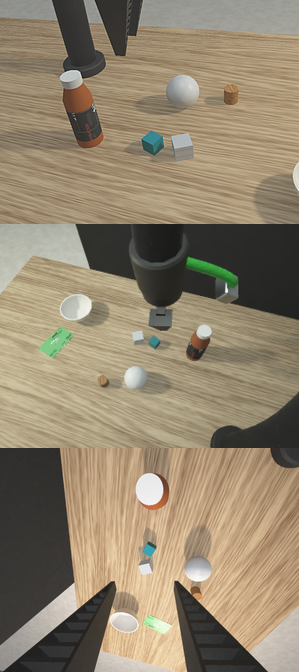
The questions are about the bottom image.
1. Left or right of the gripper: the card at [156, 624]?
Right.
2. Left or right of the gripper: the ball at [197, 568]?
Right.
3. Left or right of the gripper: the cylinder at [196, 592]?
Right.
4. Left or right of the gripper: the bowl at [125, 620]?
Left.
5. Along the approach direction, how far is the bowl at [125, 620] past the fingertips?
14.4 centimetres.
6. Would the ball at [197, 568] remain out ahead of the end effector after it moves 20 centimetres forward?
No.
